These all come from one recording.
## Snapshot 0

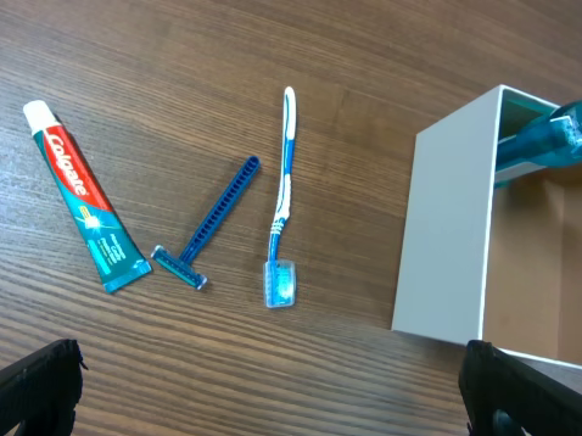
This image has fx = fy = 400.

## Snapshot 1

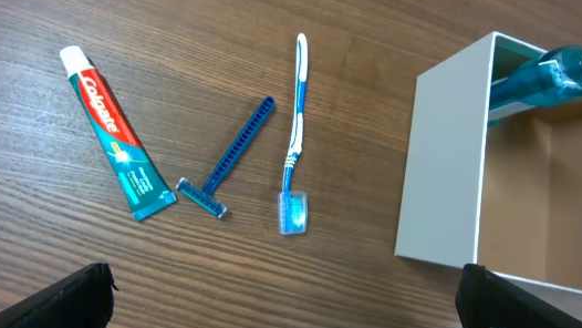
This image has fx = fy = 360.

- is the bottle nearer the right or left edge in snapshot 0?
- right
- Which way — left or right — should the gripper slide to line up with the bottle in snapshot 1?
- right
